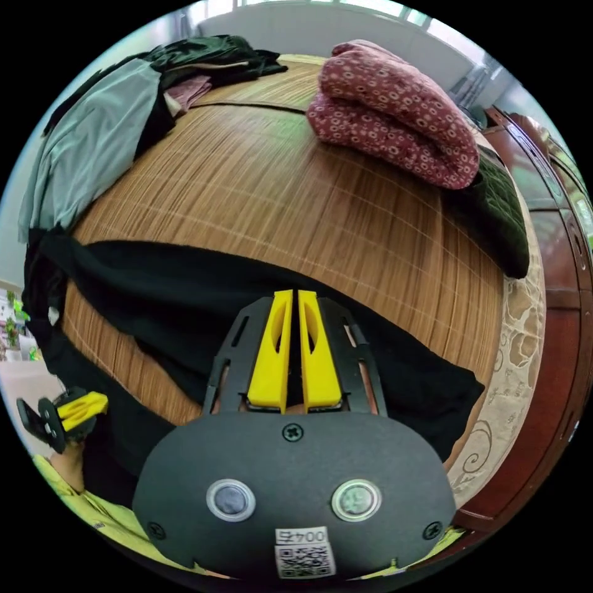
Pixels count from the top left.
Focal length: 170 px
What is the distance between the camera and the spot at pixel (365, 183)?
The camera is 21.9 cm from the spot at pixel (365, 183).
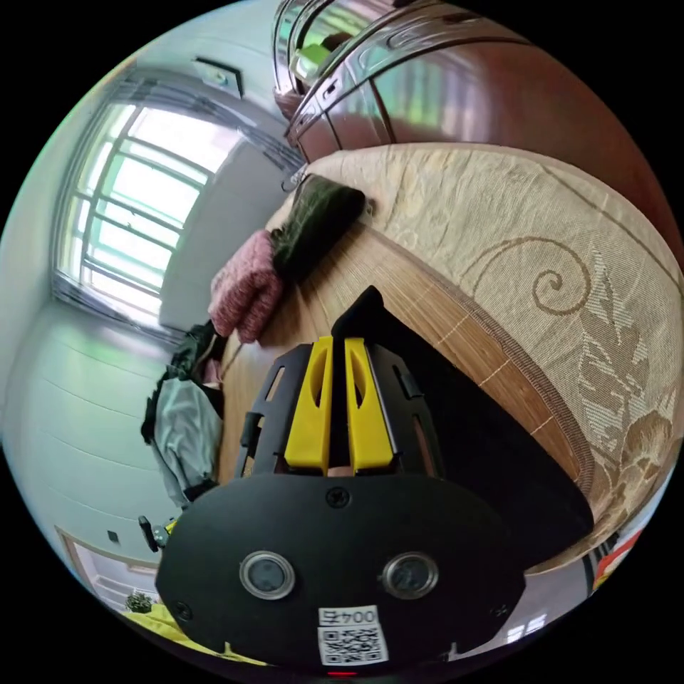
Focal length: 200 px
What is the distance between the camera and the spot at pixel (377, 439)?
The camera is 6.5 cm from the spot at pixel (377, 439).
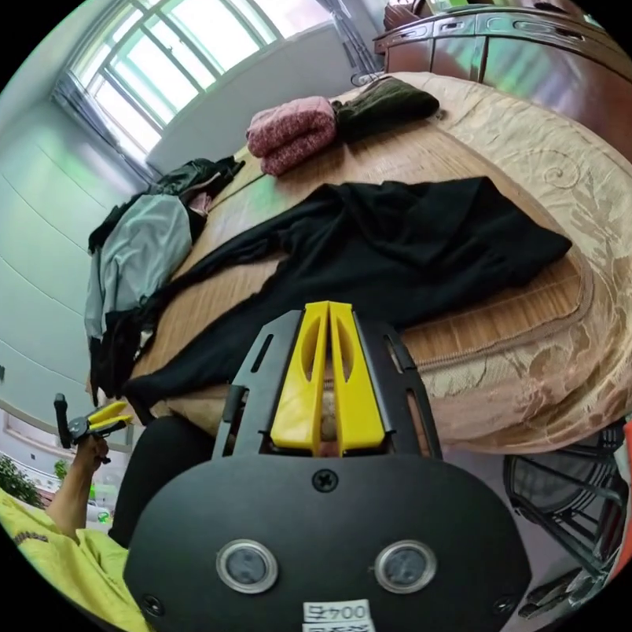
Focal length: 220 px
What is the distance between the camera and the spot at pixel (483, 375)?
The camera is 16.1 cm from the spot at pixel (483, 375).
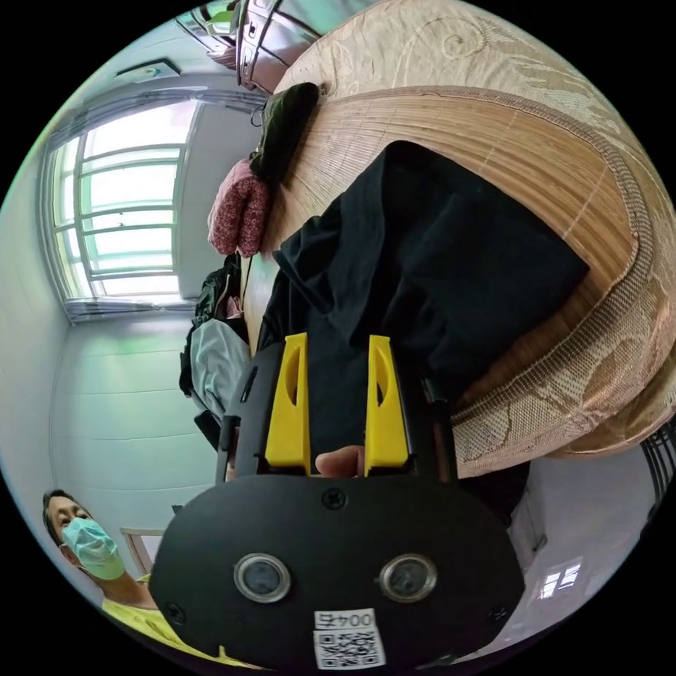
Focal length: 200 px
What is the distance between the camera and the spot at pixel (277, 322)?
The camera is 37.4 cm from the spot at pixel (277, 322).
